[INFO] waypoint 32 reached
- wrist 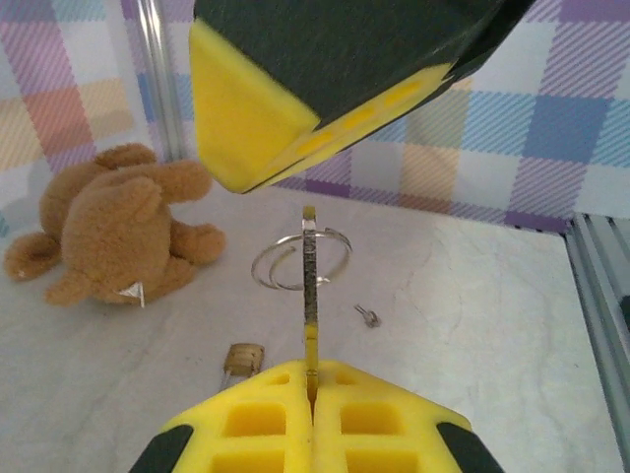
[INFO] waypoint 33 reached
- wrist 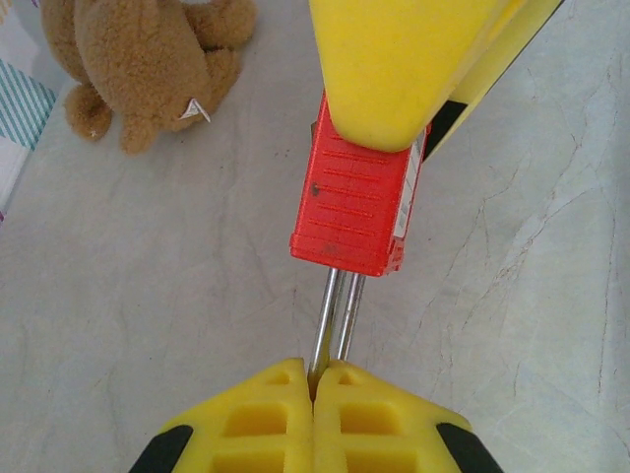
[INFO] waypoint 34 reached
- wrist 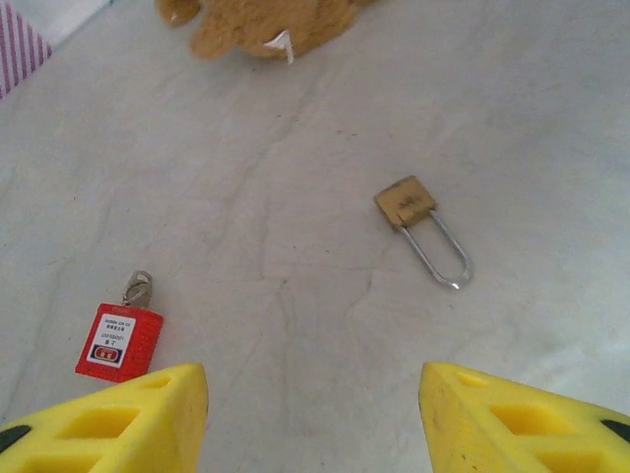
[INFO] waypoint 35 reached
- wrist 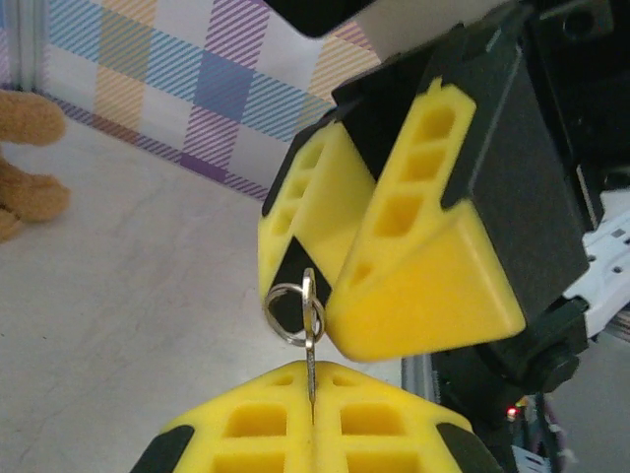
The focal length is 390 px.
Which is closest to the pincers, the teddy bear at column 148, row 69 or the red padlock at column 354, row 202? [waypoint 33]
The red padlock

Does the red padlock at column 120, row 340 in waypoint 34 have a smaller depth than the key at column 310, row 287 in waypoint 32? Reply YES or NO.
NO

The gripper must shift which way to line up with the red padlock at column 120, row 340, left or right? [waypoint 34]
Left

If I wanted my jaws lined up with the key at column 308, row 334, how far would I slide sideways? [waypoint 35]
Left 0.001 meters

